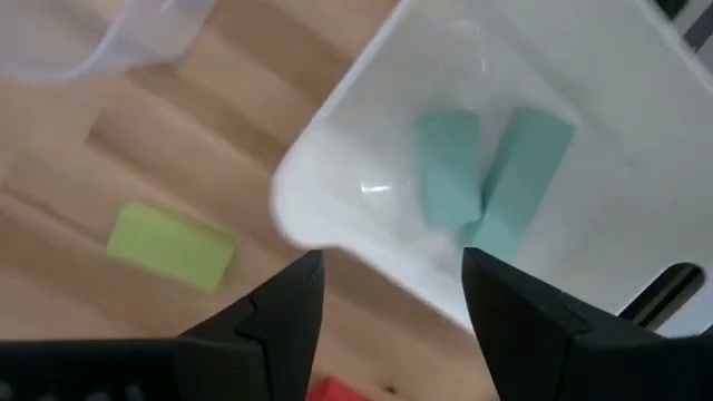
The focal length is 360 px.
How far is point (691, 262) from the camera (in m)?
0.24
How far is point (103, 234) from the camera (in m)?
0.21
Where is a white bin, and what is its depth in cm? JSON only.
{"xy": [68, 38], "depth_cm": 17.7}
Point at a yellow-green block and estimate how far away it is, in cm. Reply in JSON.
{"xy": [182, 250], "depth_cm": 19.7}
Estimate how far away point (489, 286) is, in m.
0.09
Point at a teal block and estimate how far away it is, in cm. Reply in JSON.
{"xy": [449, 129], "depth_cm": 19.4}
